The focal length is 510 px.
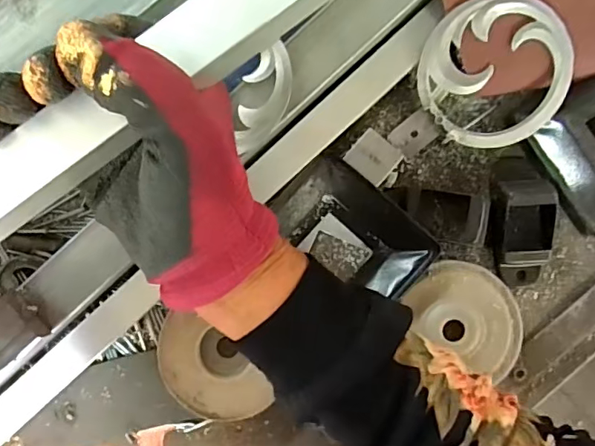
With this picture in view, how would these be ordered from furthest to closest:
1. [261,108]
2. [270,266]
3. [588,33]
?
[588,33], [261,108], [270,266]

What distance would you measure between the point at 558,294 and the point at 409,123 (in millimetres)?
166

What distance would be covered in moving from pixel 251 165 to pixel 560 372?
0.898 feet

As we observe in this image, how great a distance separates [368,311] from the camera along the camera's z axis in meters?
0.249

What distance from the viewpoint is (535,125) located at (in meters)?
0.376

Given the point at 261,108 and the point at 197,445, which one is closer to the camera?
the point at 261,108

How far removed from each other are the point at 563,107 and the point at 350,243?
175 mm

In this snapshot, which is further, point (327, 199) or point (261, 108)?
point (327, 199)

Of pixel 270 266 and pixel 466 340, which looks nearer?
pixel 270 266

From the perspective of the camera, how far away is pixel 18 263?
0.387 m

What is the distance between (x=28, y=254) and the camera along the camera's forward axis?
390 millimetres

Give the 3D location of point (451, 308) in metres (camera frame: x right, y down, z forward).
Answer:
(0.108, 0.060, 0.374)

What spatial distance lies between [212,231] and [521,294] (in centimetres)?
27.9

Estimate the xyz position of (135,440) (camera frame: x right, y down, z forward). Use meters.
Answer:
(-0.125, 0.168, 0.388)

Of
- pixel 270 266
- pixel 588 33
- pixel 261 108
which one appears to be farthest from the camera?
pixel 588 33

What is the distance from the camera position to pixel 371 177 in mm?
371

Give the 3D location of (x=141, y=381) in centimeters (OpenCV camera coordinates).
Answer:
(-12.0, 12.1, 38.5)

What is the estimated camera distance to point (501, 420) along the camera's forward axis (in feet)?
0.847

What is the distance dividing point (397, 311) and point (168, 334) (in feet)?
0.599

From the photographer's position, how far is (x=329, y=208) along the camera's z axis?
39.2cm

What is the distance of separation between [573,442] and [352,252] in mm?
183

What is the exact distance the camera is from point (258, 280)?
0.228 metres

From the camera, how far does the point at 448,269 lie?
0.377m
